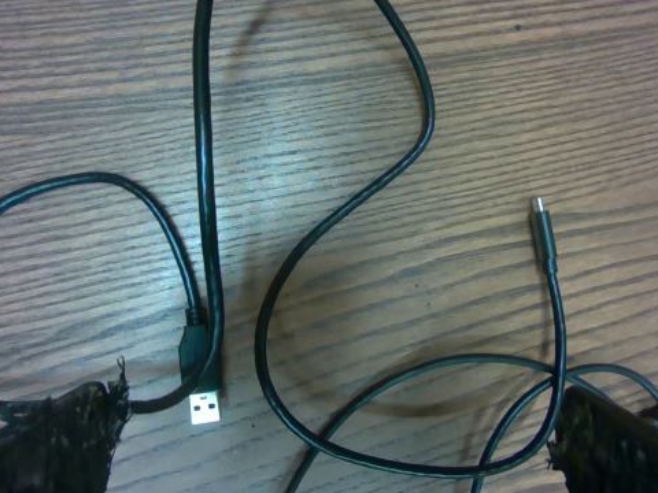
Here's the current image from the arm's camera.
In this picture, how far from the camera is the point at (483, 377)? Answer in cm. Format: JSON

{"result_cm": 20.8}

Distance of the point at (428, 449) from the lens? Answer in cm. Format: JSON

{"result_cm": 20.6}

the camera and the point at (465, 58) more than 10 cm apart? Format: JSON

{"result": true}

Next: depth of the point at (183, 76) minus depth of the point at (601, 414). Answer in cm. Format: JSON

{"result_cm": 11.4}

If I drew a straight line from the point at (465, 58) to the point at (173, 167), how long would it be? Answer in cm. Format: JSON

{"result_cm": 14.3}

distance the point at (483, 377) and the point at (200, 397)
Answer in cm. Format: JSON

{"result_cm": 12.8}

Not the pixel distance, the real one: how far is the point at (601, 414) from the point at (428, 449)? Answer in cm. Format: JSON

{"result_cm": 14.2}

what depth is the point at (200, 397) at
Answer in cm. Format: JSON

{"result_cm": 18.7}

